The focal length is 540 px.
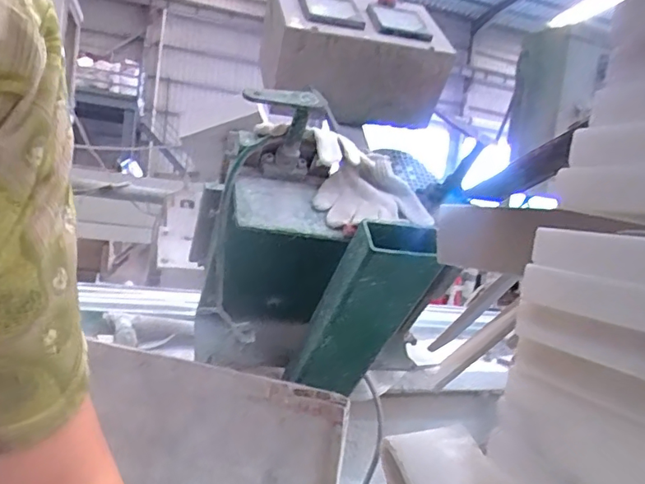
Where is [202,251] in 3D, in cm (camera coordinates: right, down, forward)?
(-17.3, 1.4, 78.0)

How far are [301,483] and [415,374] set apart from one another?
1.710 feet

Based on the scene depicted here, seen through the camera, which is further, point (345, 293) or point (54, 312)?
point (345, 293)

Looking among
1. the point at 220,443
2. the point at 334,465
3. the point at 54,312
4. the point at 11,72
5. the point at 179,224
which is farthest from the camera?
the point at 179,224

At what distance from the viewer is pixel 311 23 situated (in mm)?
717

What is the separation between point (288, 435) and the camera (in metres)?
0.703

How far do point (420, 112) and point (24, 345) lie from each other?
71.0 centimetres

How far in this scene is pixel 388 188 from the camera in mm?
701

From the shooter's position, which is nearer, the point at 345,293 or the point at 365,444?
the point at 345,293

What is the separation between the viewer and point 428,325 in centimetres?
127.2

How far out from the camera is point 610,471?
4.76 inches

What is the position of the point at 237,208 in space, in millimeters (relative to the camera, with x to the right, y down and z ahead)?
(-97, -38, 615)

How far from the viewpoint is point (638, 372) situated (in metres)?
0.113

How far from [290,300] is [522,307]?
0.674 m

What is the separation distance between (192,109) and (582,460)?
2659 mm

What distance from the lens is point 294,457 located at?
0.695 metres

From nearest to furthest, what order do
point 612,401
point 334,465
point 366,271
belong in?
1. point 612,401
2. point 366,271
3. point 334,465

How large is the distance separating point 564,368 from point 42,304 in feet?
0.690

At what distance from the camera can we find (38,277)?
234mm

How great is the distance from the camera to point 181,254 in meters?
1.723

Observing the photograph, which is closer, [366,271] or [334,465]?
[366,271]

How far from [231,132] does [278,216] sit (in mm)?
1064

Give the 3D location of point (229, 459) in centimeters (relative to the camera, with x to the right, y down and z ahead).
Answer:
(-12.6, 29.5, 73.1)
